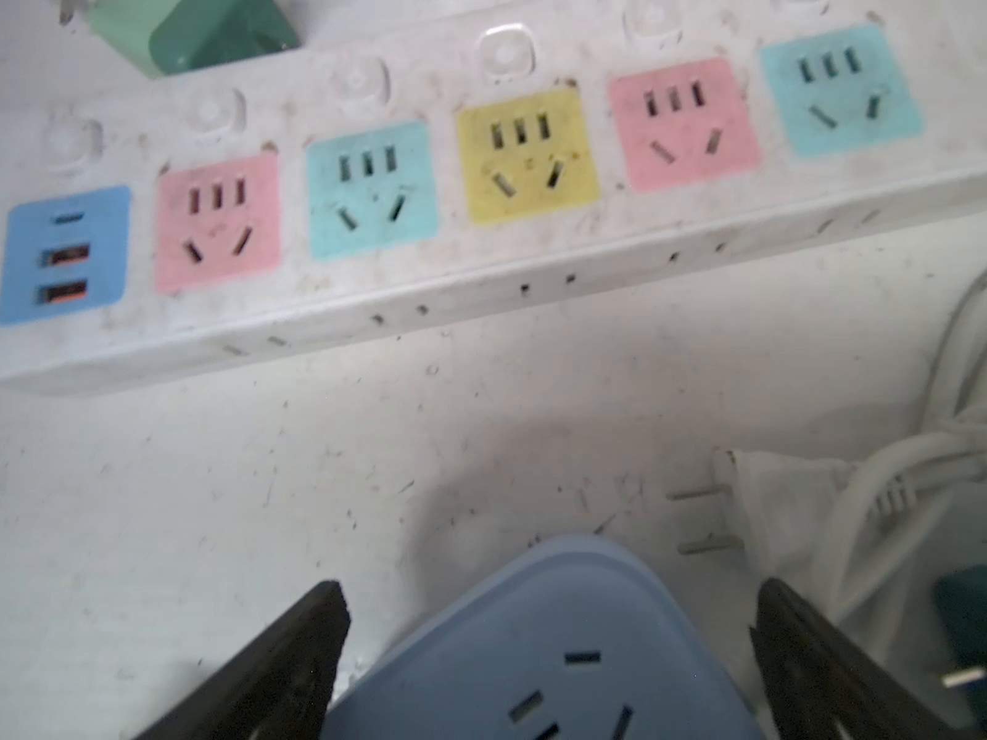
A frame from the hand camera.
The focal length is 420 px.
Q: Reading the image from its left edge, does the power strip come later than the green plug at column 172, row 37?
A: Yes
Q: Suppose wrapping paper unrolled sideways across the frame reached the power strip first and the green plug second. Which edge, right or left, did it start at?
A: Right
Q: If objects were handed over in order from the top of the image to the bottom, which of the green plug or the power strip would be handed over first?
A: The green plug
Q: Measuring distance in pixels from the image's bottom edge, which of the green plug or the power strip is closer?
A: The power strip
